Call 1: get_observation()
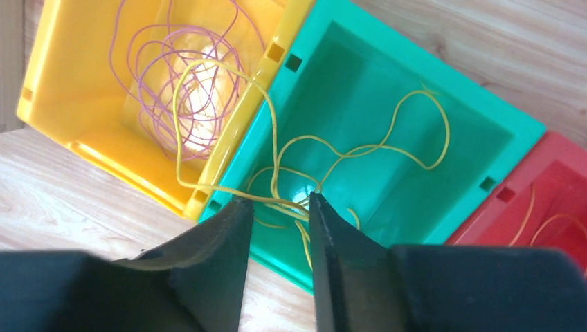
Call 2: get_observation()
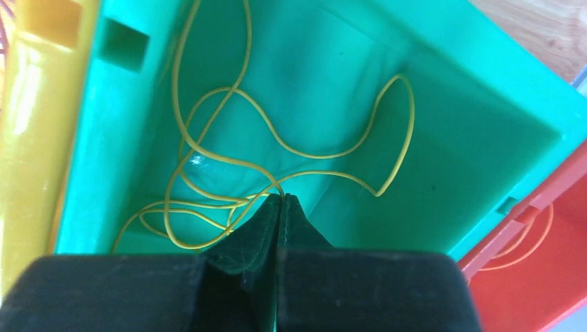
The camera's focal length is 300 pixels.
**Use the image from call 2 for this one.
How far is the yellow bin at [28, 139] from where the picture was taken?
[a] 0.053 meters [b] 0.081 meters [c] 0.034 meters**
a

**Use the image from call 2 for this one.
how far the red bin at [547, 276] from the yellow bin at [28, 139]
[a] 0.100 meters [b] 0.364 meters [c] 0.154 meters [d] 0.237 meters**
d

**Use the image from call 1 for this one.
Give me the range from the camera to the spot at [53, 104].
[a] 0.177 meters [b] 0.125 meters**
a

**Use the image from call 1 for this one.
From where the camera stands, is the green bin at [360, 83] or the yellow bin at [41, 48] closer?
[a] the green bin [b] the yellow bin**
b

